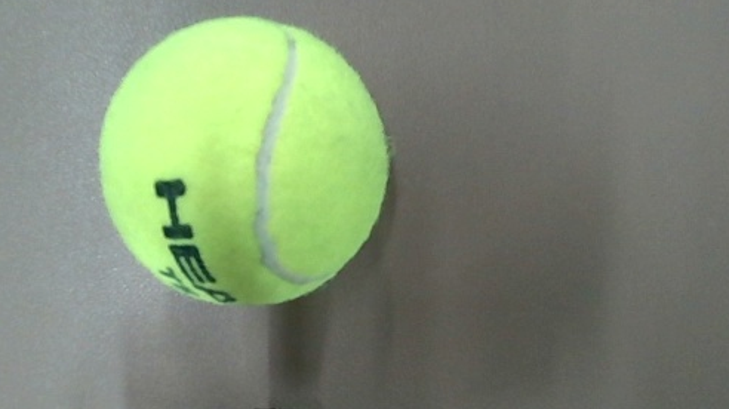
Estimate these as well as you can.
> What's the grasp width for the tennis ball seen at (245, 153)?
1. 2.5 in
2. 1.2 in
1
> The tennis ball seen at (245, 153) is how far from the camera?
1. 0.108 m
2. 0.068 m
1
